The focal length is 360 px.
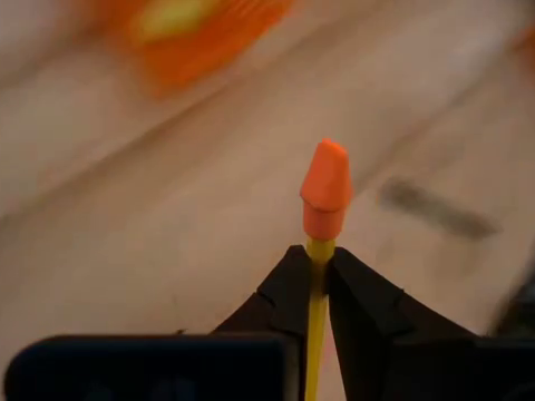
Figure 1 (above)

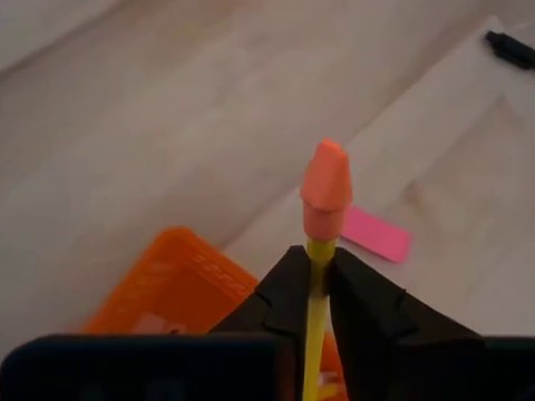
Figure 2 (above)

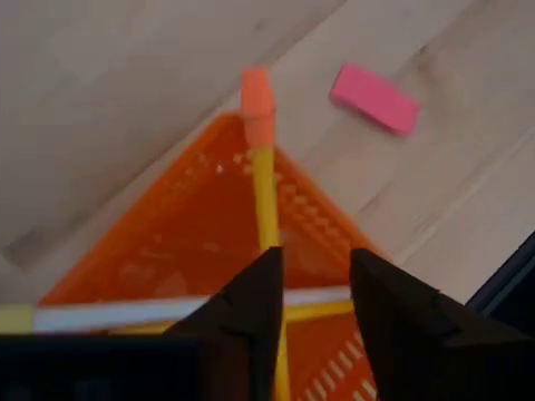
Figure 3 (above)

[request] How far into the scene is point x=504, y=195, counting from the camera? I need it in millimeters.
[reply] About 260 millimetres
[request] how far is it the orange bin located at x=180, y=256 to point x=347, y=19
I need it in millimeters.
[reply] About 162 millimetres
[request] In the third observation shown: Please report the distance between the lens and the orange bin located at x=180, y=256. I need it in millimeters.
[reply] About 191 millimetres
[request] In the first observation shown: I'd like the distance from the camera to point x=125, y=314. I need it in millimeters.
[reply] About 245 millimetres
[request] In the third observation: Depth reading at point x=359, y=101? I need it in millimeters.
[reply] About 208 millimetres
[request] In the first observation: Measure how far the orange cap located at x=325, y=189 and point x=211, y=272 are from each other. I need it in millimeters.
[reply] About 205 millimetres
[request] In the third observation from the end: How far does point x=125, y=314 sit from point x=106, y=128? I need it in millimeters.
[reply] About 130 millimetres
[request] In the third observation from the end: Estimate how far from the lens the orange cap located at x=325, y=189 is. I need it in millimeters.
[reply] About 87 millimetres
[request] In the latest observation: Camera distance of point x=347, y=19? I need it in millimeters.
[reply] About 204 millimetres
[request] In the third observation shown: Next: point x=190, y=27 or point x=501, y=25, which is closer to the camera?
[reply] Point x=190, y=27
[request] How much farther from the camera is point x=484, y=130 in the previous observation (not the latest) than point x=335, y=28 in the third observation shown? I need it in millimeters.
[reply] 62 millimetres
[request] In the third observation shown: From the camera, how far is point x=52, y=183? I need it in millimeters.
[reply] About 177 millimetres
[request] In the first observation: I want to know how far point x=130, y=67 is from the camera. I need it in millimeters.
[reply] About 279 millimetres
